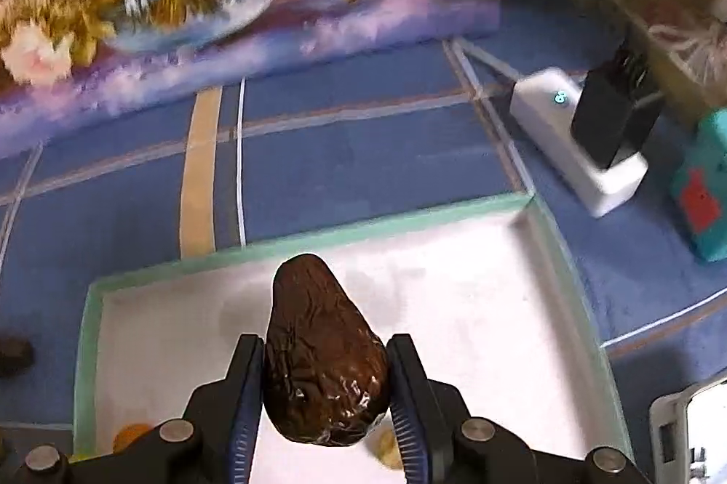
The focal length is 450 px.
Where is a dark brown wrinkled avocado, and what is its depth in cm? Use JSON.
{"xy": [324, 374], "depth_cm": 10.3}
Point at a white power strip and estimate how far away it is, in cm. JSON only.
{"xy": [546, 99], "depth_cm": 28.6}
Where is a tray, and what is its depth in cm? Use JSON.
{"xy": [474, 279], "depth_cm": 25.0}
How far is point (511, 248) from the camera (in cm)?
25.5
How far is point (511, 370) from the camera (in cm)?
22.0
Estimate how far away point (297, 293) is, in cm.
12.2
